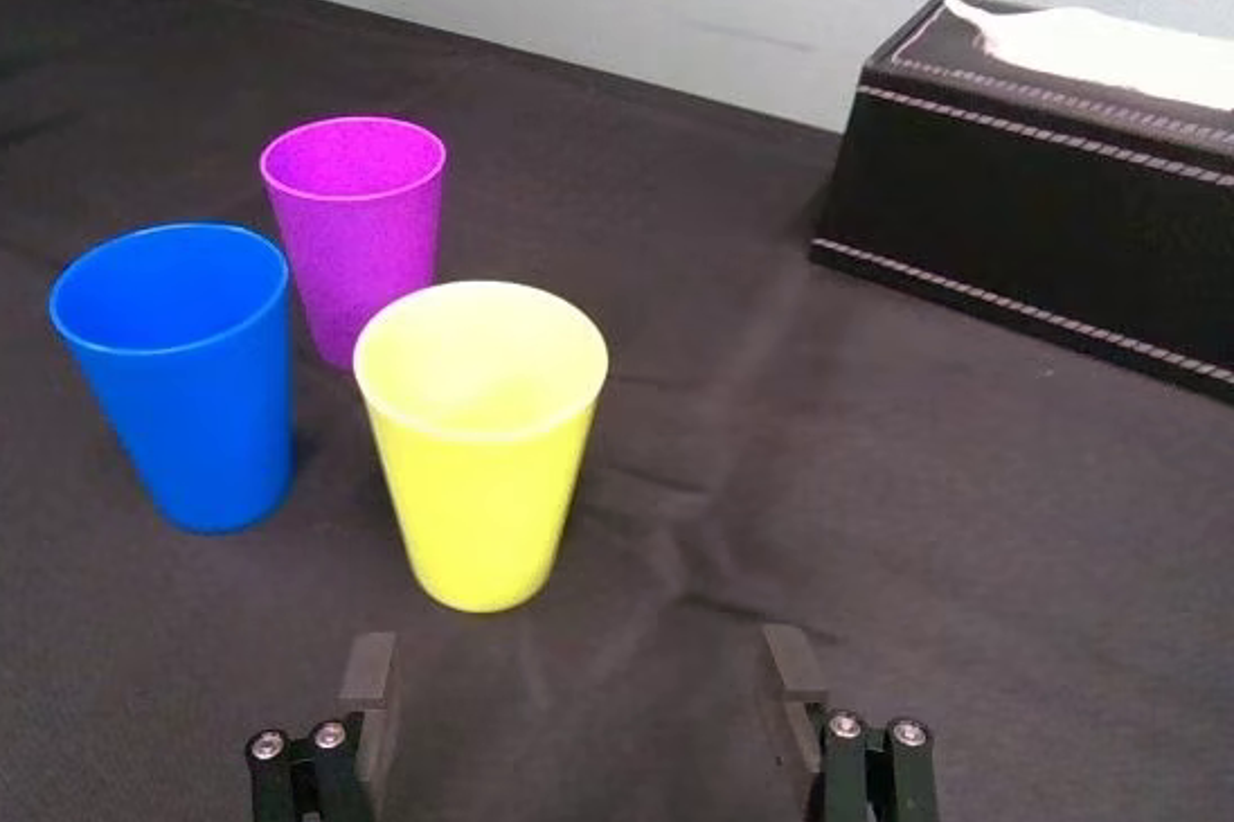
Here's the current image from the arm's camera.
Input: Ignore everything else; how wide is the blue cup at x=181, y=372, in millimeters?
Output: 55 millimeters wide.
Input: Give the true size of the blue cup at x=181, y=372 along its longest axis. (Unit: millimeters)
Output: Around 94 millimeters long.
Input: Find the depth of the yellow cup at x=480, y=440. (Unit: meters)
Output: 0.20 meters.
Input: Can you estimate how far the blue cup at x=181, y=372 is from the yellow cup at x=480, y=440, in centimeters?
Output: About 8 centimeters apart.
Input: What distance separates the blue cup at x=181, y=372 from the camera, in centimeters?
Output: Approximately 23 centimeters.
